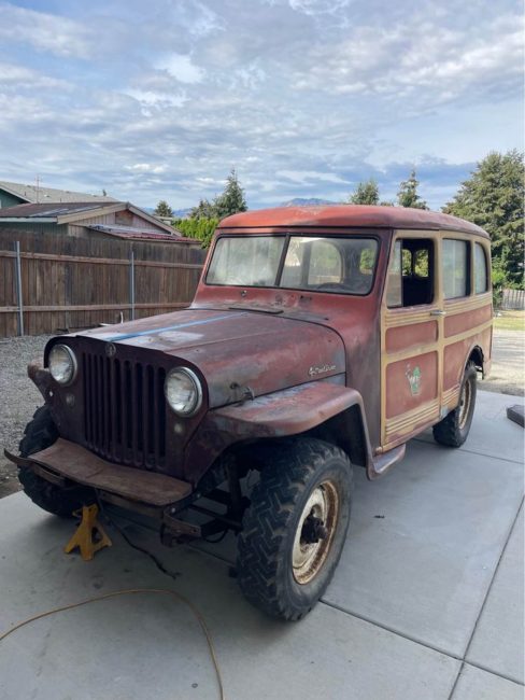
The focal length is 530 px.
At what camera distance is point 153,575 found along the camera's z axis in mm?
2914

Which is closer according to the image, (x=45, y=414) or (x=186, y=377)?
(x=186, y=377)

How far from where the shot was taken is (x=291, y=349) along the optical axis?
111 inches

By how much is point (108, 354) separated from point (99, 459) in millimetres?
564

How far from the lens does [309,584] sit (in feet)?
8.70

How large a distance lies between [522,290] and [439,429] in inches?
1021

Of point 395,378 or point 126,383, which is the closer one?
point 126,383

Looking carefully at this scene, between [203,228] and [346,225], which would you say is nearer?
[346,225]

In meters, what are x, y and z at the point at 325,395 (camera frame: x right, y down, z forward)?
(0.31, 0.23, 2.63)

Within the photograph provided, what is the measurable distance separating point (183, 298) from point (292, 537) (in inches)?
456

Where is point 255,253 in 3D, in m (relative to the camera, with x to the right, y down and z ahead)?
(-0.05, -0.70, 3.88)

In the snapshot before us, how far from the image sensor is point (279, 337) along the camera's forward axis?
2.89 meters

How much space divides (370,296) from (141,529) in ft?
6.81

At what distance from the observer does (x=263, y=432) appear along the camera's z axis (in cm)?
223

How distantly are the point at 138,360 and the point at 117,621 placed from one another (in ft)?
4.13

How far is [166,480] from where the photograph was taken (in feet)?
8.24

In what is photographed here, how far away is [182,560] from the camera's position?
307 centimetres

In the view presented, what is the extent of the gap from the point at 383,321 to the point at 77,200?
32.3 meters

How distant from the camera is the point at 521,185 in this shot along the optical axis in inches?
1165

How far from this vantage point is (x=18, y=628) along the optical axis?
8.09 feet

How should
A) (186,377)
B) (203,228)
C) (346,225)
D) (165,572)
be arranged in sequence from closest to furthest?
(186,377) → (165,572) → (346,225) → (203,228)

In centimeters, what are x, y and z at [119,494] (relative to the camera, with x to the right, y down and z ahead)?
(-65, 66, 242)

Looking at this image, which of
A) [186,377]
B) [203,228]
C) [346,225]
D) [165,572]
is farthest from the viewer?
[203,228]
